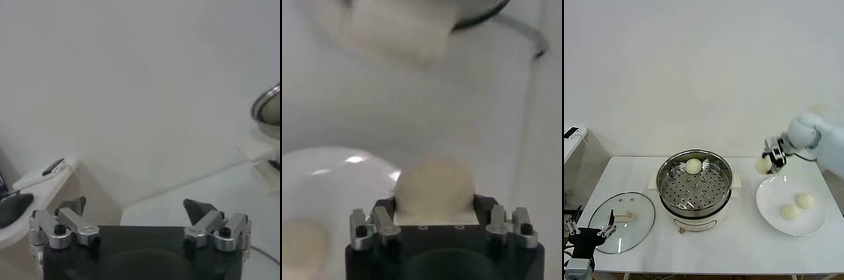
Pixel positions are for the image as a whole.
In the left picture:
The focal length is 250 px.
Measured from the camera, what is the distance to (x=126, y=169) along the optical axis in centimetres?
75.2

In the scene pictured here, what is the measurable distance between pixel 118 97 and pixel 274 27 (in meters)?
0.410

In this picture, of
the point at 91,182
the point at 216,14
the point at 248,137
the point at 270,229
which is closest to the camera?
the point at 248,137

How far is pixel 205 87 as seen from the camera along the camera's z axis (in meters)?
0.657

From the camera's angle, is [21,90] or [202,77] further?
[21,90]

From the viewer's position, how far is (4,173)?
0.806m

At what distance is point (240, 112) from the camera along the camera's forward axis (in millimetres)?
668

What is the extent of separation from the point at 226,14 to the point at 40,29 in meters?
0.472

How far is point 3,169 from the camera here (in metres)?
0.801

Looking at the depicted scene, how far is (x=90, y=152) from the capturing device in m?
0.748

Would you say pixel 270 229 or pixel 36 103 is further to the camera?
pixel 36 103

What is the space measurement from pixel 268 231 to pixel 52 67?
2.103 ft

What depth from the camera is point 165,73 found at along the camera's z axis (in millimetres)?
656

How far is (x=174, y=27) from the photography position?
0.618 m

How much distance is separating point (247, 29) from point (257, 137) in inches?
14.14

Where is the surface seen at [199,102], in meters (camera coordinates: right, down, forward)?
(0.156, -0.099, 0.670)

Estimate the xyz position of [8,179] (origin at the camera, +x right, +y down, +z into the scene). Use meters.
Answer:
(-0.439, 0.130, 0.807)

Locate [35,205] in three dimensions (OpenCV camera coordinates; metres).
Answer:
(-0.233, 0.145, 0.546)

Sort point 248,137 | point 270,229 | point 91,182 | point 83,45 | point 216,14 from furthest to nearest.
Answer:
1. point 91,182
2. point 83,45
3. point 216,14
4. point 270,229
5. point 248,137

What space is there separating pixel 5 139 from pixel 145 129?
0.446m

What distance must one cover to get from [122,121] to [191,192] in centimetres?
27.1

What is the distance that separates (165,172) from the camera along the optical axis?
29.24 inches
